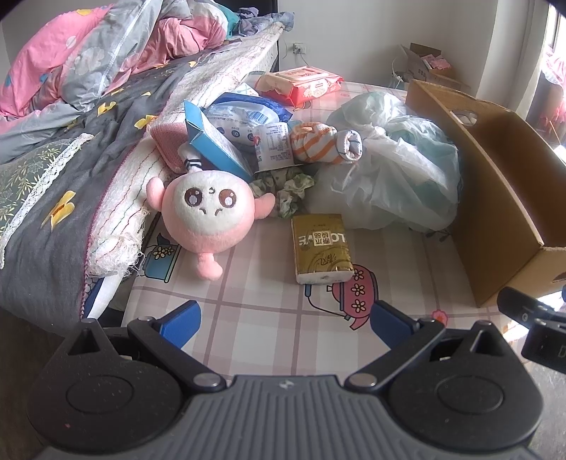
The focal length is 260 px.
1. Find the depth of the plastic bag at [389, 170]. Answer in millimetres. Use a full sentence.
From the lens, the plastic bag at [389, 170] is about 257 millimetres away.
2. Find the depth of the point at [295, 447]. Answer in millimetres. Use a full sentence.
From the lens, the point at [295, 447] is about 40 millimetres away.
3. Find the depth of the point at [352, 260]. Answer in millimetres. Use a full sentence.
From the lens, the point at [352, 260] is about 279 millimetres away.
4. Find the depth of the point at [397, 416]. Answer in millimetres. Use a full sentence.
From the lens, the point at [397, 416] is about 46 millimetres away.
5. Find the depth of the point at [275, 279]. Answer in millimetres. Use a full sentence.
From the lens, the point at [275, 279] is about 266 millimetres away.
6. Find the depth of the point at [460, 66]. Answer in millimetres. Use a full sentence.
From the lens, the point at [460, 66] is about 1232 millimetres away.
